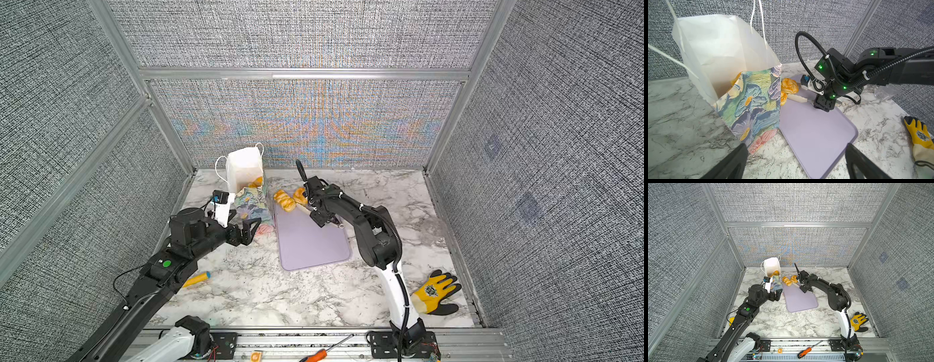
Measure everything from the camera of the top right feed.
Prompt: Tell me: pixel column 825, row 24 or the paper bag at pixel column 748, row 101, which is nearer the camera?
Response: The paper bag at pixel column 748, row 101

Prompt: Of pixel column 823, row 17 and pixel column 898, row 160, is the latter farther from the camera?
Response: No

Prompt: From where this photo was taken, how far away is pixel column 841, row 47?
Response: Around 0.787 metres

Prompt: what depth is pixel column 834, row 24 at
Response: Around 0.622 metres

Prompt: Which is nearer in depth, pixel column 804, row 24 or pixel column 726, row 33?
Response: Pixel column 726, row 33

